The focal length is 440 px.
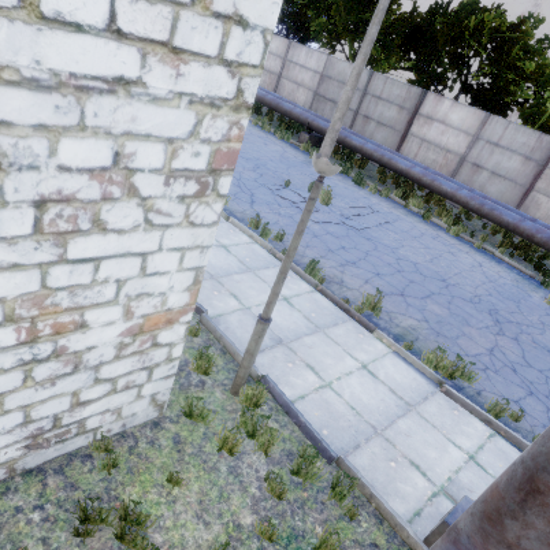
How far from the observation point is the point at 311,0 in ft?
83.6

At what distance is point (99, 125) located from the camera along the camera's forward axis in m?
2.74

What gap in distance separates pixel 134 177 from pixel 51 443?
9.31 feet

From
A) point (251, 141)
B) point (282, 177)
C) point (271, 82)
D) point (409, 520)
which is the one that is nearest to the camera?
point (409, 520)

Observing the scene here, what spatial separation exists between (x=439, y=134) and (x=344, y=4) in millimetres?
9508

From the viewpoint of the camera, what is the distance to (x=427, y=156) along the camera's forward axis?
2040 cm

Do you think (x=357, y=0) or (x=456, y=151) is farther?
(x=357, y=0)

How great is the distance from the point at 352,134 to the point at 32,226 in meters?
18.5

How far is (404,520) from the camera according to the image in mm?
5147

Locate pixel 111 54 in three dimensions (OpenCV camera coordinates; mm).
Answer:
(-975, -1299, 2570)

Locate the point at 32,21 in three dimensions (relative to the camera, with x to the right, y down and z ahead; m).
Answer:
(-1.26, -1.30, 2.21)

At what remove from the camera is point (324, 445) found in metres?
5.51

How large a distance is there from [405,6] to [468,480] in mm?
94884

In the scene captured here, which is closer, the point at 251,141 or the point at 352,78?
the point at 352,78

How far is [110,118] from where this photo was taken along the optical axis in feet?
9.09

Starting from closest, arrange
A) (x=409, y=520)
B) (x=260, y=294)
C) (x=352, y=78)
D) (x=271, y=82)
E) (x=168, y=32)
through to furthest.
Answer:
(x=168, y=32)
(x=409, y=520)
(x=260, y=294)
(x=352, y=78)
(x=271, y=82)

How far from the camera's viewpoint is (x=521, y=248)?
16.6 metres

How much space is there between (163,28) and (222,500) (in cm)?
433

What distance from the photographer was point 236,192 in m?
12.8

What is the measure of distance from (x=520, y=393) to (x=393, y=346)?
254cm

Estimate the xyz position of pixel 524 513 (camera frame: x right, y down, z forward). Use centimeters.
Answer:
(166, 161, 303)

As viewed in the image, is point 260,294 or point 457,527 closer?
point 457,527

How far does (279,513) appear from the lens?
15.3 feet
